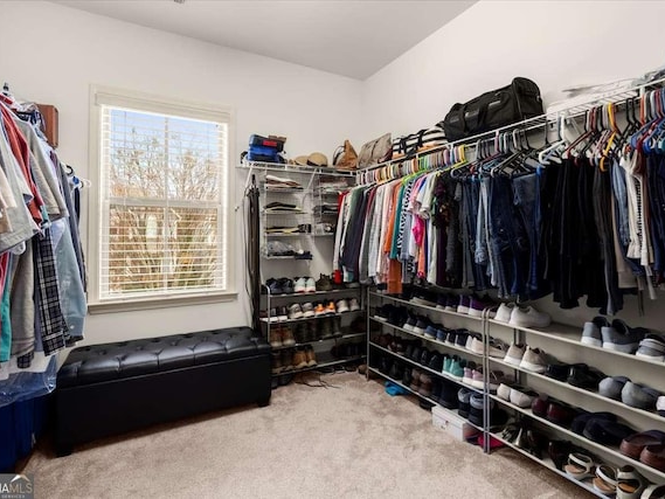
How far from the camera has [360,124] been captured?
3796 millimetres

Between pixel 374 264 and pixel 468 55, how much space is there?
1.69 metres

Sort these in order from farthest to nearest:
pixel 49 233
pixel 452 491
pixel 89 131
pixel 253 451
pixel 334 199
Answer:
1. pixel 334 199
2. pixel 89 131
3. pixel 253 451
4. pixel 452 491
5. pixel 49 233

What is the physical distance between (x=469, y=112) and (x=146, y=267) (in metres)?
2.62

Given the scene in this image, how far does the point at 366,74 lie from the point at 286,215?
5.58ft

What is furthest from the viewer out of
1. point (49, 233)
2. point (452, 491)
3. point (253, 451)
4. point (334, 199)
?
point (334, 199)

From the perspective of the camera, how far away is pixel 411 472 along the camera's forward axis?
1.87m

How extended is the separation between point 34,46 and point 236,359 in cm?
257

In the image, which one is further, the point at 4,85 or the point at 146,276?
the point at 146,276

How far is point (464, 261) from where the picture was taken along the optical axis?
79.5 inches

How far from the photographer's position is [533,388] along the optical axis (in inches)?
83.8

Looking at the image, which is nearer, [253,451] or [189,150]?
[253,451]

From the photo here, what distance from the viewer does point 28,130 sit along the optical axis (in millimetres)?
1371

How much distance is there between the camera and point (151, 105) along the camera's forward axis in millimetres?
2790

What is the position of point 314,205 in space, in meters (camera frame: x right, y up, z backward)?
(-0.17, 0.42, -3.36)

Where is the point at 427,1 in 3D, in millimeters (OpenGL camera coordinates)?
(670, 1753, -2504)

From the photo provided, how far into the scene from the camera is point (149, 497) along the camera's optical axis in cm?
170

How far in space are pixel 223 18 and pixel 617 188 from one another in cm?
278

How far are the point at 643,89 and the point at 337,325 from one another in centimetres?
260

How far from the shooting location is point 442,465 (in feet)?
6.32

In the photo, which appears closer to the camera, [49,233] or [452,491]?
[49,233]

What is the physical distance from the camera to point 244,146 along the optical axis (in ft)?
10.4

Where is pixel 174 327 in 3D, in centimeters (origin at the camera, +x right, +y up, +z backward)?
(-129, -64, -290)
